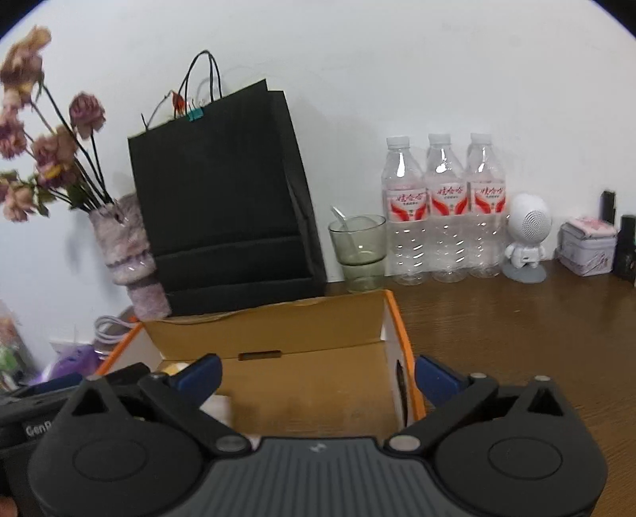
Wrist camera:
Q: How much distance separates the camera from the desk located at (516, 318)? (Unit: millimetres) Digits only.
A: 316
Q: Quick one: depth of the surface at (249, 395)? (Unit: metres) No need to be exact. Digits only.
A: 0.30
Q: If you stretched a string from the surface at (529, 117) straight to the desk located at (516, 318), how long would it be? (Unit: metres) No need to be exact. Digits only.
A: 0.32
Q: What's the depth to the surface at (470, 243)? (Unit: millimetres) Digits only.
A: 403
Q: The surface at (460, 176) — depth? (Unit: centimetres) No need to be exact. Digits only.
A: 36
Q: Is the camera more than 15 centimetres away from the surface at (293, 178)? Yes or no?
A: yes
